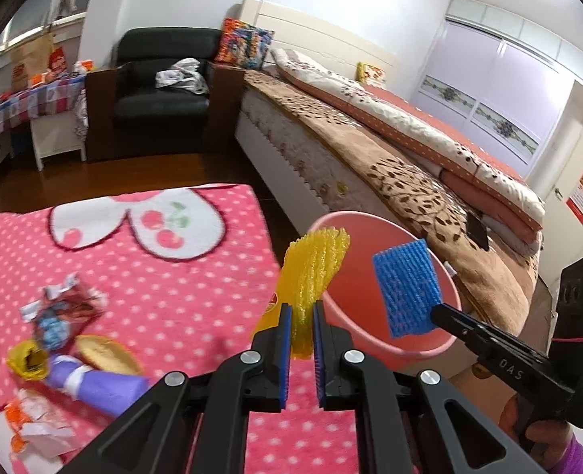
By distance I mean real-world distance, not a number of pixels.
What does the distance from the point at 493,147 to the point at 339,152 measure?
2.431 metres

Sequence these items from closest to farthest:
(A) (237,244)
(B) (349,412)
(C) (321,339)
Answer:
(C) (321,339), (B) (349,412), (A) (237,244)

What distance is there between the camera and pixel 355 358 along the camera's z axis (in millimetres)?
71

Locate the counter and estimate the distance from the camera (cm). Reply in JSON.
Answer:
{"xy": [179, 286], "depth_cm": 22.4}

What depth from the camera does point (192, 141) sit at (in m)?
1.279

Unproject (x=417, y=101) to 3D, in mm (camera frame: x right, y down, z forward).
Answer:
(1590, -1761, 2533)

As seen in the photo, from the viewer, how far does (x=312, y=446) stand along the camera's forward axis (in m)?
0.142

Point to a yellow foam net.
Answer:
(312,270)

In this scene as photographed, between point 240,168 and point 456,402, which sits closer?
point 456,402

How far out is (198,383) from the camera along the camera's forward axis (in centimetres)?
6.6

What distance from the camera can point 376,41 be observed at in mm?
1789

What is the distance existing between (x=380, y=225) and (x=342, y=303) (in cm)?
17.1

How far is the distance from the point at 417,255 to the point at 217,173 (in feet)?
4.049

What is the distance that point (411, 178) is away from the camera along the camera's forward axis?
0.591m

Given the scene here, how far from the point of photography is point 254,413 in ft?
0.514

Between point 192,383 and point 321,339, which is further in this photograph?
point 321,339

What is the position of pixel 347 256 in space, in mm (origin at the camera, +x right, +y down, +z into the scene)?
(90, 30, 390)

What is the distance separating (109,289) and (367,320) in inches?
16.28

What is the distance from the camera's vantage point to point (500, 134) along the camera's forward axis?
1740 mm
